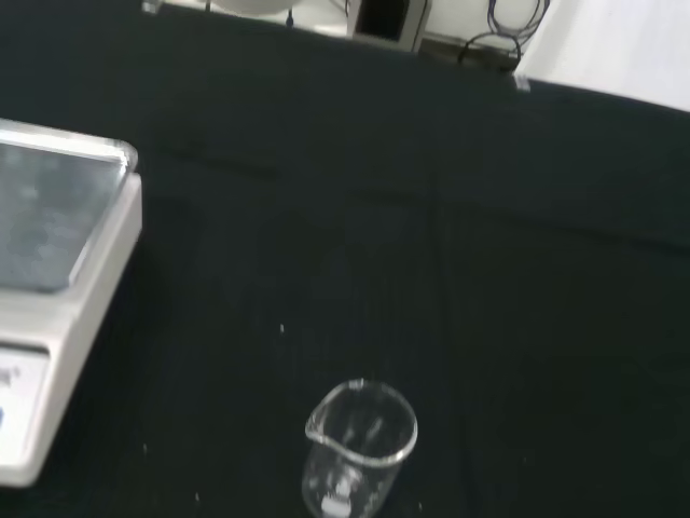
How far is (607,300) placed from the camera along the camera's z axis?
598 millimetres

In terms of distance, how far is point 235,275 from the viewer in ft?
1.691

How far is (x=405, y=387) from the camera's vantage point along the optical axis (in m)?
0.471

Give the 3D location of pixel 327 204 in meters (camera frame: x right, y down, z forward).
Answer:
(-0.019, -0.052, 0.609)

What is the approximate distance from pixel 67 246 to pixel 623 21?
3.494ft

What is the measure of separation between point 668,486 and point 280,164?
420 millimetres

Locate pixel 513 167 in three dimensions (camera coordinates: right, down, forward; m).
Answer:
(0.184, -0.102, 0.732)

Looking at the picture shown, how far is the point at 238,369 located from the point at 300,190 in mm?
218

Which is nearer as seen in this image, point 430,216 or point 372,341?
point 372,341

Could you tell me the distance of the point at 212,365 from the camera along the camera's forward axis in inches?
17.64

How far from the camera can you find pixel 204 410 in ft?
1.380

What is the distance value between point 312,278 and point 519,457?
0.670 ft

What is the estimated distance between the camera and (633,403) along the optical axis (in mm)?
512

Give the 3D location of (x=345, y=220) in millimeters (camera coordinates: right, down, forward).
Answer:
(-2, -36, 597)

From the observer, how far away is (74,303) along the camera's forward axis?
383mm

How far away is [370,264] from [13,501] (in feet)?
1.021

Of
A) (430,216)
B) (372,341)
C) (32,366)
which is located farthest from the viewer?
(430,216)

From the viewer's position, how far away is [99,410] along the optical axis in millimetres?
405

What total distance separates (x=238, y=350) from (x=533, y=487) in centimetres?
21.7

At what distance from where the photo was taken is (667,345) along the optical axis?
0.570 m

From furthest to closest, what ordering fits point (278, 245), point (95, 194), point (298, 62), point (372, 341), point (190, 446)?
point (298, 62), point (278, 245), point (372, 341), point (95, 194), point (190, 446)

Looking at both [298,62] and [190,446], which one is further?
[298,62]
